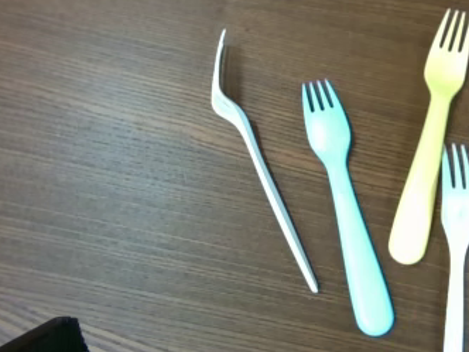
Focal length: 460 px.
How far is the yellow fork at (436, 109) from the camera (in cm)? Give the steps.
Actual span ≈ 16.5 cm
Edges: (405, 263), (457, 11)
Span in pixels = sqrt((457 - 405)^2 + (263 - 11)^2) = 257 px
Distance from the camera = focal length * actual span / span in pixels = 460 * 16.5 / 257 = 29.5 cm
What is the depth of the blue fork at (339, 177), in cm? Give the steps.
Actual span ≈ 15.6 cm
Edges: (316, 82), (379, 335)
Span in pixels = sqrt((379 - 316)^2 + (335 - 82)^2) = 261 px
Distance from the camera = focal length * actual span / span in pixels = 460 * 15.6 / 261 = 27.5 cm
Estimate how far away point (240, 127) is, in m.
0.280
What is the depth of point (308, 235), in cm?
27.6
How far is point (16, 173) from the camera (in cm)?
28.4
